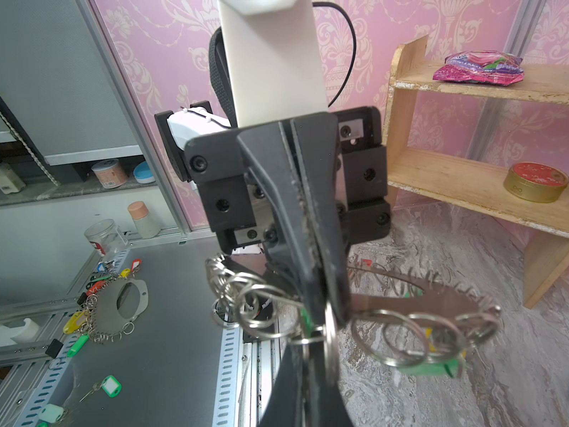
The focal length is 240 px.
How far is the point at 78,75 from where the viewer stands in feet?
2.108

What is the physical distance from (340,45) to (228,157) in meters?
0.624

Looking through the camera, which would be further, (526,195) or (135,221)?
(135,221)

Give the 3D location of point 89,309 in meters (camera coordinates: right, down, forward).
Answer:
(-0.487, 0.225, 0.656)

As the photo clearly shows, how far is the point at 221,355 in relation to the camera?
0.542 meters

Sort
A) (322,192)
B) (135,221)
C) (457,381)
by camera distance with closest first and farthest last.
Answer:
1. (322,192)
2. (457,381)
3. (135,221)

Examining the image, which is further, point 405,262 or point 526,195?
point 405,262

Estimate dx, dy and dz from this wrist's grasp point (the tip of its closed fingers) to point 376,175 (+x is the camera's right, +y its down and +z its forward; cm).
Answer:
(4.3, -6.8, 3.0)

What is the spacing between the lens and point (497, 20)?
1.846 feet

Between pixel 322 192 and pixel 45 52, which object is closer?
pixel 322 192

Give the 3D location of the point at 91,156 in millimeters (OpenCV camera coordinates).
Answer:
(-565, -161, 757)

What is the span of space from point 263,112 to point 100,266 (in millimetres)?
862

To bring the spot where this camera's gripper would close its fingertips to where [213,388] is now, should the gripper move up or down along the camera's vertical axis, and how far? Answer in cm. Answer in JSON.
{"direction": "down", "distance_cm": 27.7}

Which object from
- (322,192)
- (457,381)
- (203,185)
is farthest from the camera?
(457,381)

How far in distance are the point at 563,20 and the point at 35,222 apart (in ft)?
5.266

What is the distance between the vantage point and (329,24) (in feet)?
1.838

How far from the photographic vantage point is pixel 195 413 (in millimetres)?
473

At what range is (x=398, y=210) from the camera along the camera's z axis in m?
0.812

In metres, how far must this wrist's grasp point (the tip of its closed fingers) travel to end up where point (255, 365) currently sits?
0.496

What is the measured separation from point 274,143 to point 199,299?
0.644 meters

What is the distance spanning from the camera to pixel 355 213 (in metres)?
0.126

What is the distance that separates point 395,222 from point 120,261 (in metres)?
0.884

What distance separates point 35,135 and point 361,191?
958 mm

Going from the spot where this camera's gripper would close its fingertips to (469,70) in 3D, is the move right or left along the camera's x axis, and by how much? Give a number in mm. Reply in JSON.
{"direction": "right", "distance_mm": 314}

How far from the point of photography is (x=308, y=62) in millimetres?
116

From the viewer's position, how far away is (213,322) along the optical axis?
603 millimetres

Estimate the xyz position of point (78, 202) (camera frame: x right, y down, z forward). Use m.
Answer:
(-0.673, -0.037, 0.854)
